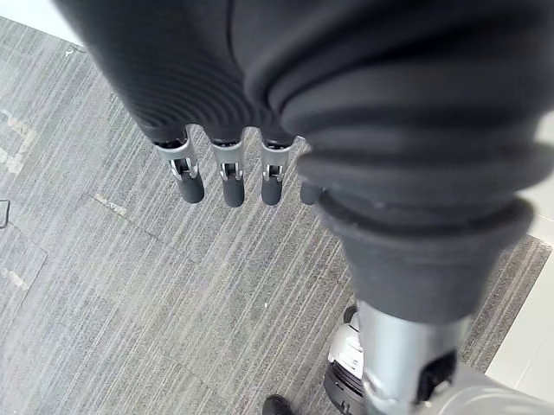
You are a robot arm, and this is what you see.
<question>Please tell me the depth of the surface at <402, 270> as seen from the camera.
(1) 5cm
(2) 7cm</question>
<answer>2</answer>
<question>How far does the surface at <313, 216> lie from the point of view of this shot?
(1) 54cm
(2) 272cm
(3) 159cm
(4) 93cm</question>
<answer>1</answer>
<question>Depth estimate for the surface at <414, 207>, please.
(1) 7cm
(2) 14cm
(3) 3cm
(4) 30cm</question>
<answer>1</answer>
